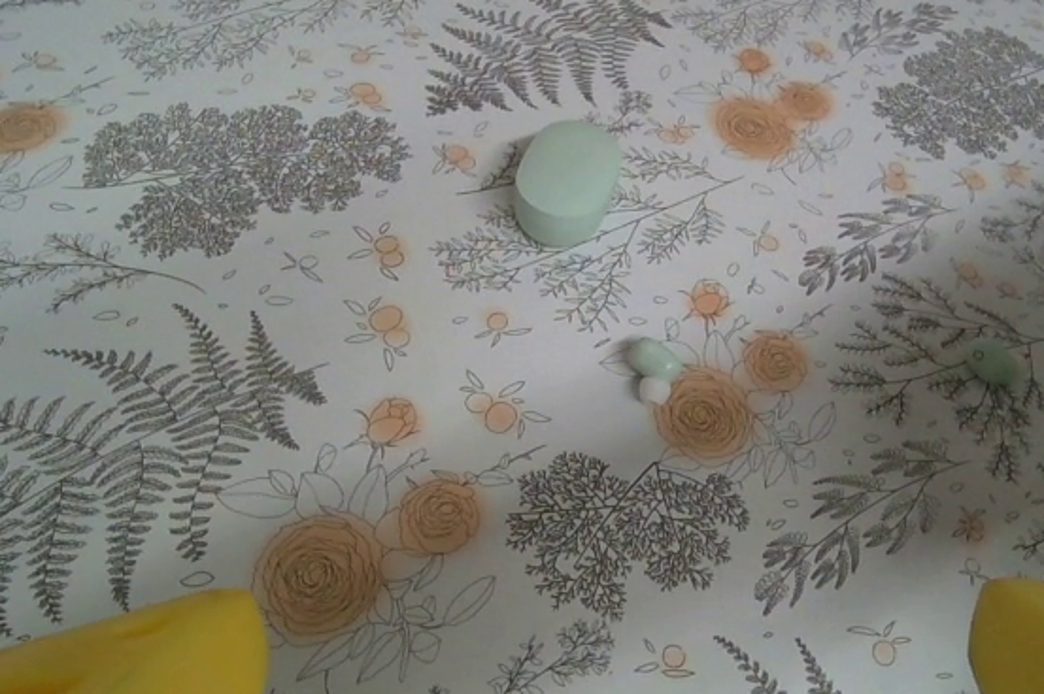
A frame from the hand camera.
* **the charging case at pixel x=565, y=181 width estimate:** 4 centimetres
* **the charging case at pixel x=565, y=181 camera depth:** 31 centimetres
